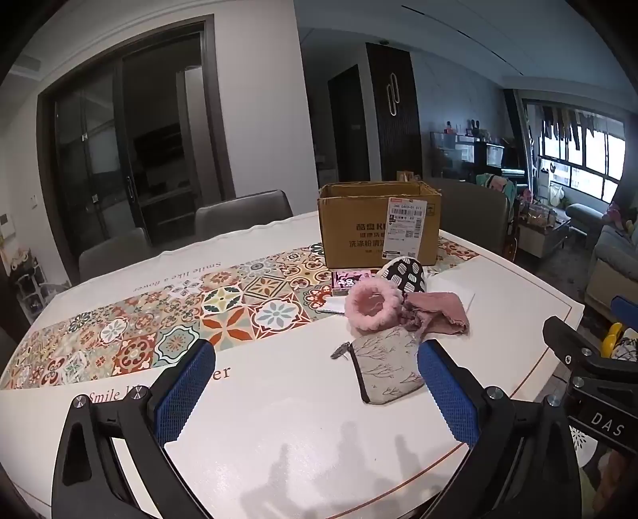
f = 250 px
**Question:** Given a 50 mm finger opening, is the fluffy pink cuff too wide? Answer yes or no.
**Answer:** Yes.

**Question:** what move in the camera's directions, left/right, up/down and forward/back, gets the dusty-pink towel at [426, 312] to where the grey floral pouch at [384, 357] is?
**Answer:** 64 mm to the left, then 48 mm down, then 25 mm back.

